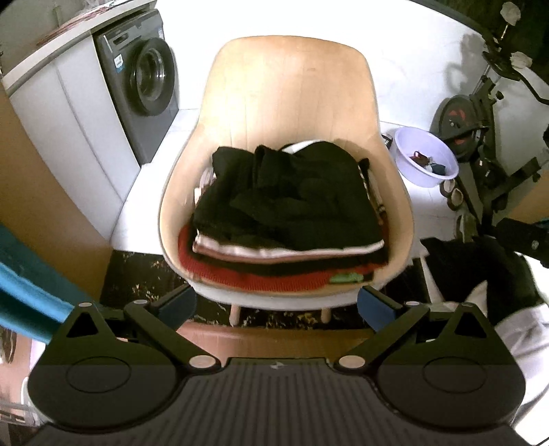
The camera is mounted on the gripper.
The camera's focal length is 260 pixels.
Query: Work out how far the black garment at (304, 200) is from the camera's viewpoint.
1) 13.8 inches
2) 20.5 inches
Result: 2
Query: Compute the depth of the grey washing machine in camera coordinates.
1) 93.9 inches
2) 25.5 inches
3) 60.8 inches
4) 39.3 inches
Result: 4
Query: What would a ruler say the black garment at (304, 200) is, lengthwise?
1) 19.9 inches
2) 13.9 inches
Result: 2
